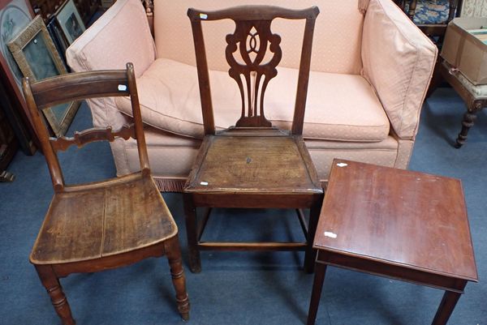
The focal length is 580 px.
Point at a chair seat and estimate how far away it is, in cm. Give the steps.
Location: (103, 221)
Edges: (36, 239), (165, 203)
Size in pixels = sqrt((165 - 36)^2 + (239 - 203)^2) = 134 px
Actual size: about 44.6 cm
Distance from the camera = focal length * actual size / size in pixels = 580 * 44.6 / 134 = 193.0 cm
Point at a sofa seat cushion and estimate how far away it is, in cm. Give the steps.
Location: (322, 107)
Edges: (118, 97), (383, 112)
Size in pixels = sqrt((383 - 118)^2 + (112 - 97)^2) = 265 px
Actual size: about 112.5 cm
Distance from the camera = focal length * actual size / size in pixels = 580 * 112.5 / 265 = 246.2 cm
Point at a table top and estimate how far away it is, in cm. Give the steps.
Location: (397, 220)
Edges: (325, 197), (471, 244)
Size in pixels = sqrt((471 - 325)^2 + (244 - 197)^2) = 153 px
Actual size: about 50.1 cm
Distance from the camera = focal length * actual size / size in pixels = 580 * 50.1 / 153 = 189.9 cm
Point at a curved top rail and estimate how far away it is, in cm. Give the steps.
Location: (252, 13)
Edges: (187, 14), (319, 11)
Size in pixels = sqrt((319 - 187)^2 + (14 - 11)^2) = 132 px
Actual size: about 46.5 cm
Distance from the camera = focal length * actual size / size in pixels = 580 * 46.5 / 132 = 204.3 cm
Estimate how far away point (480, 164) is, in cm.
285.1
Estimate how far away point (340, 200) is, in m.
1.974
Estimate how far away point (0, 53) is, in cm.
264.0
